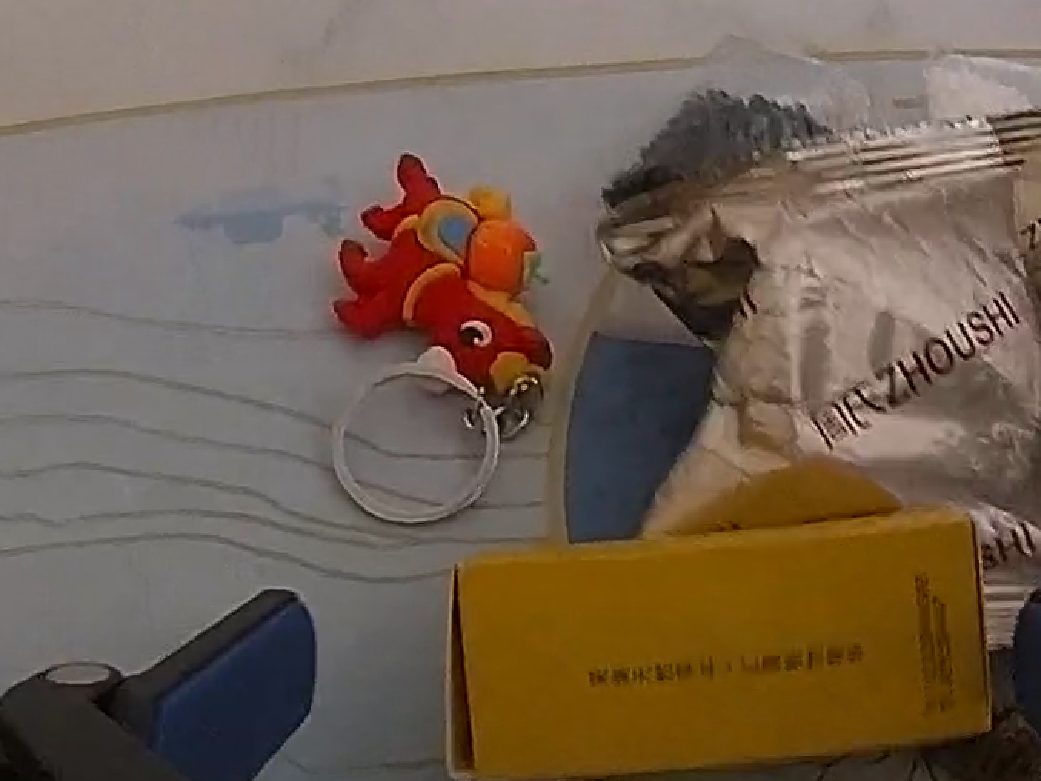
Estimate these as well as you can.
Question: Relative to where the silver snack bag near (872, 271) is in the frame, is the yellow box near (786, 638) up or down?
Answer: down

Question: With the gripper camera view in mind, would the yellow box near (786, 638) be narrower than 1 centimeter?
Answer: no

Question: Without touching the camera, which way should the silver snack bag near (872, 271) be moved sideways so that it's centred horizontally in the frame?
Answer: left

